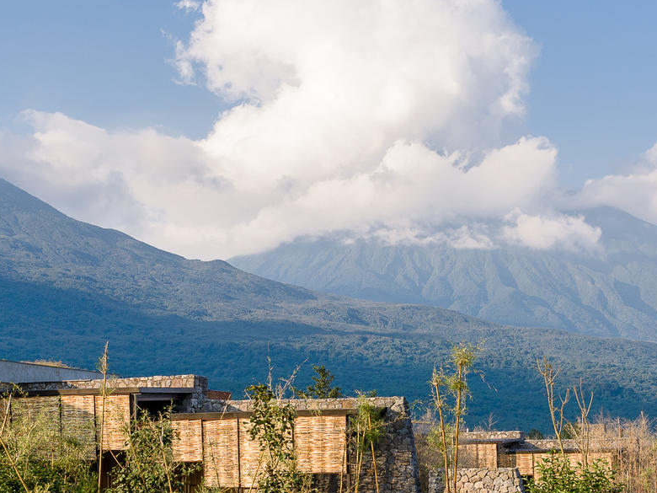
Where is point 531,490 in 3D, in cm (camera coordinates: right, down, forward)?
(311, 378, 1373)

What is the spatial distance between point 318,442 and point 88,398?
5538 millimetres

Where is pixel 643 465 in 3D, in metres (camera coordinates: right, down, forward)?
(9.04, 6.38, 25.80)

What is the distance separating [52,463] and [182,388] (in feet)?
18.7

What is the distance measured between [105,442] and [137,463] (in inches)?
233

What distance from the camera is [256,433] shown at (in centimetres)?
1246

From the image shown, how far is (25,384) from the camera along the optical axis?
2052 cm

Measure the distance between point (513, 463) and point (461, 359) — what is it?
16699 millimetres

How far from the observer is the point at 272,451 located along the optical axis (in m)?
11.2

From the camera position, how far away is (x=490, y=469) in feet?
57.4

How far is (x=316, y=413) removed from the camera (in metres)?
16.1

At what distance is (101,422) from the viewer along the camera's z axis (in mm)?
17770

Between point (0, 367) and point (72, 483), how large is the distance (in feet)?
25.7

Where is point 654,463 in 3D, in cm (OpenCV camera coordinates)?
(895, 606, 2469)

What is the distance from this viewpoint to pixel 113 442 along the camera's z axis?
1725 centimetres

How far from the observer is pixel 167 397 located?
19518mm

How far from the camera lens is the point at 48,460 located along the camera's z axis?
1422 centimetres
